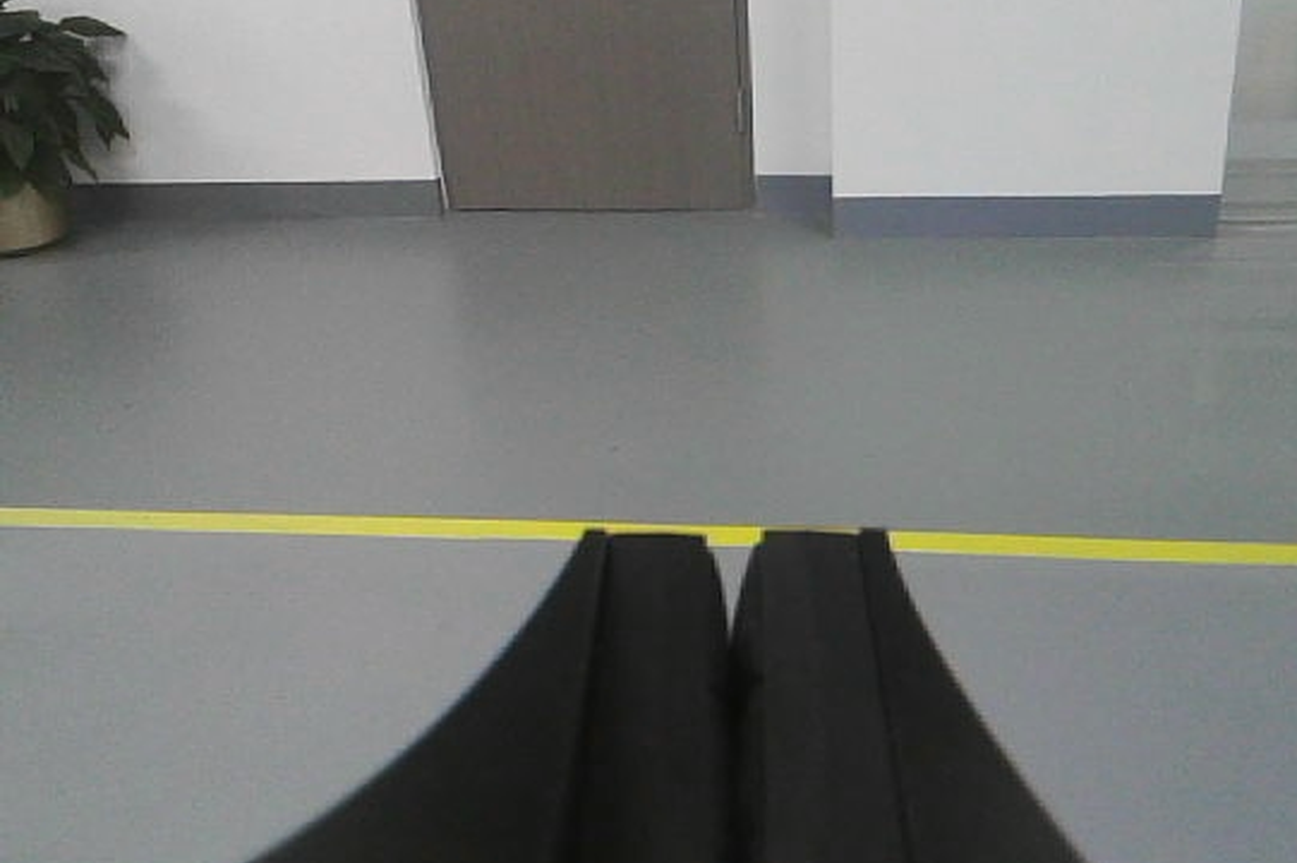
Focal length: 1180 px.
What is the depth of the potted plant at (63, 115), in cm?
324.1
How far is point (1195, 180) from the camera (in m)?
2.933
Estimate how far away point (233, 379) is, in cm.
243.5
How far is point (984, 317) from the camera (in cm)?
254.5
